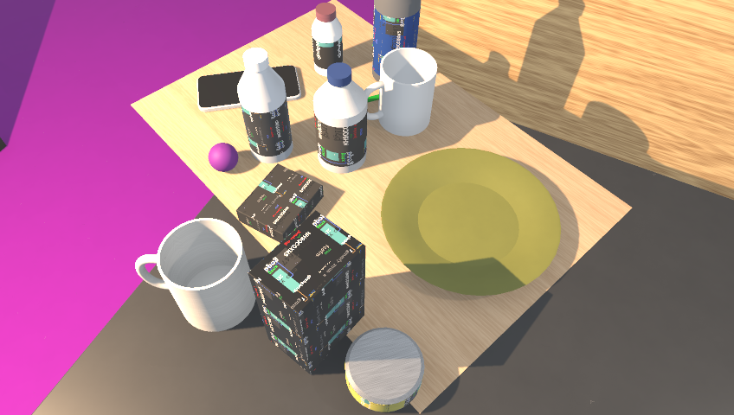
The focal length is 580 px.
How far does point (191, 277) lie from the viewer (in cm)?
70.2

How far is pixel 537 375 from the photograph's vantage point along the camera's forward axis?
645mm

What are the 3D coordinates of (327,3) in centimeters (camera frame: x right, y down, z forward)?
(-5.8, -30.2, 85.5)

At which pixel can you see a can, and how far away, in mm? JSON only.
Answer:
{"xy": [384, 369], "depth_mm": 610}

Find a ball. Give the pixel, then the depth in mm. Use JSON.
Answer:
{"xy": [223, 156], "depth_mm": 777}

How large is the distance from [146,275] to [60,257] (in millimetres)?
1084

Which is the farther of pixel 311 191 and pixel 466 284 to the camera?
pixel 311 191

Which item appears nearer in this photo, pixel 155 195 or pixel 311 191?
pixel 311 191

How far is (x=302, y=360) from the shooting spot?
620 mm

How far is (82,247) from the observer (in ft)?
5.200

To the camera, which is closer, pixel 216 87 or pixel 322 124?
pixel 322 124

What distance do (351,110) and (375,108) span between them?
0.169m

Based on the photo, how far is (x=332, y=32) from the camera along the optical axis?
0.861 m

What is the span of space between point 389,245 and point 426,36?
2.176ft

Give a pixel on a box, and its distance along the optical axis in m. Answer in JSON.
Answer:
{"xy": [311, 290], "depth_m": 0.527}

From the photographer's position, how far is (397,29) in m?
0.824

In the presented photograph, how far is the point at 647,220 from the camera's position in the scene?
2.524ft

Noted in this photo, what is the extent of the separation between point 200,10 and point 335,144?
169.8 cm

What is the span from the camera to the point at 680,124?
3.619 feet

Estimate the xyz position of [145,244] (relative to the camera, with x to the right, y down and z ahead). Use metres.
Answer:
(-0.611, 0.102, 1.594)
